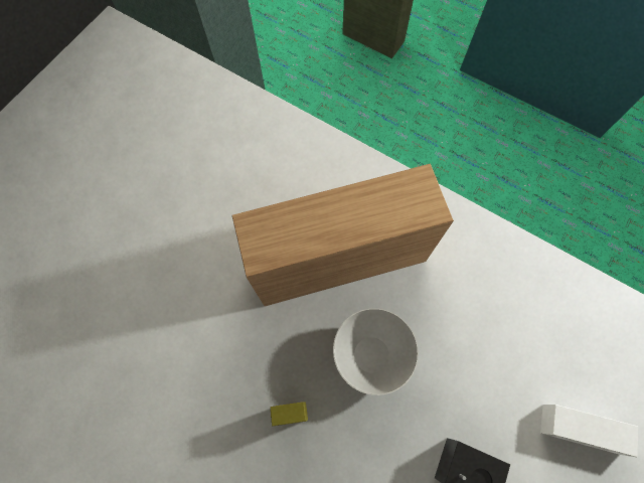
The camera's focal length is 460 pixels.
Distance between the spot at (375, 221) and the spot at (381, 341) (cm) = 20.0
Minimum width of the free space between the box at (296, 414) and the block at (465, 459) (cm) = 17.7
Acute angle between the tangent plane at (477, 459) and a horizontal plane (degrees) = 0
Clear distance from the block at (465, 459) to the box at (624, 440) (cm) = 7.1
